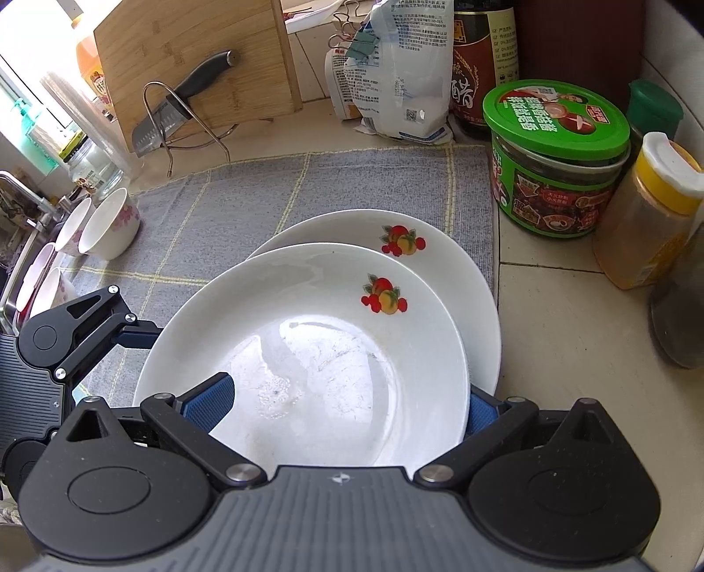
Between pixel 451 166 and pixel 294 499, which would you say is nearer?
pixel 294 499

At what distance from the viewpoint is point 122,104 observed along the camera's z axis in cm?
35.5

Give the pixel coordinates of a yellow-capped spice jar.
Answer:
(647, 211)

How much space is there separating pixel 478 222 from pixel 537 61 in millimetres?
147

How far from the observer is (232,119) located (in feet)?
1.026

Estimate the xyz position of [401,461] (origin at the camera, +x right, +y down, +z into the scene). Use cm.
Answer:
(2.5, 6.6, 12.2)

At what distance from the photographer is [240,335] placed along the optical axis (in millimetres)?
176

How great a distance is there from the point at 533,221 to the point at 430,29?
0.520 ft

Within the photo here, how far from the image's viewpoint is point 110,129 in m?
0.408

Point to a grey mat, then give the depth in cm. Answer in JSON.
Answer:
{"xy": [264, 194], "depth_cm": 31.5}

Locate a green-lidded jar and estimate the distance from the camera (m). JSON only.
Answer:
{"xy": [555, 159], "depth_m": 0.138}

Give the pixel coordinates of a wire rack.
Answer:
(176, 110)

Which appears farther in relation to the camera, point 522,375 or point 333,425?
point 522,375

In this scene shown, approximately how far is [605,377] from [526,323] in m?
0.065

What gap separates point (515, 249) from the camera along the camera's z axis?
0.202 metres

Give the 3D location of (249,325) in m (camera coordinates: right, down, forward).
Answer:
(-0.051, 0.014, 0.177)

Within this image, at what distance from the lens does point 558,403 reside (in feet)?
0.497

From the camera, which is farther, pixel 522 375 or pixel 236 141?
pixel 236 141

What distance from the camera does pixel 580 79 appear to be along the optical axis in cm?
15.7

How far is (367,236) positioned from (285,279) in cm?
5.5

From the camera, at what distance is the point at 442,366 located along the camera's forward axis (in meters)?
0.122
